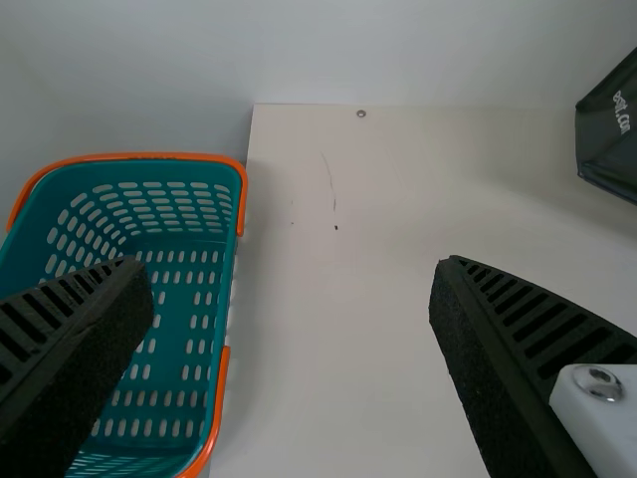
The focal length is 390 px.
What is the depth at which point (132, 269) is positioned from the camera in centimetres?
10.4

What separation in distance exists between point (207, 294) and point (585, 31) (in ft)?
2.16

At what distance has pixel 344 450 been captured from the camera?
0.39m

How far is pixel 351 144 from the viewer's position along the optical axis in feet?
1.92

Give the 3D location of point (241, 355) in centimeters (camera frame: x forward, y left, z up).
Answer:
(43.9, 8.7, -13.8)

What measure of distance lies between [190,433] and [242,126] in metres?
0.48

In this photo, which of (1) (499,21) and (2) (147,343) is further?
(2) (147,343)

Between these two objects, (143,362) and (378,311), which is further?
(143,362)

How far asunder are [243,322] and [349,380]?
13.9 cm

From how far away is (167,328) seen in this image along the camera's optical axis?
1.976ft

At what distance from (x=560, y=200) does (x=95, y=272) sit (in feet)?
1.95

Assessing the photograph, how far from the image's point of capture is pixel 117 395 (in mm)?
530

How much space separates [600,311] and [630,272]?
0.241 ft

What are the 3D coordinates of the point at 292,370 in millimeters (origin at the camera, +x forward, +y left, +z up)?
(431, 29, -153)

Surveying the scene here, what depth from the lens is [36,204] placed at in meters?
0.46

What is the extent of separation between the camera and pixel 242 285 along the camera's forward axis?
0.48m

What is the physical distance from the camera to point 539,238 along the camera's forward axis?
51.1cm

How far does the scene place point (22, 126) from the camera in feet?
1.89

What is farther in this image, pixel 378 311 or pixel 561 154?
pixel 561 154

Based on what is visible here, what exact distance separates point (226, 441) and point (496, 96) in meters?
0.60

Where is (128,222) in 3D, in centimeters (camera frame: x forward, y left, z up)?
(62.0, 30.4, 1.7)
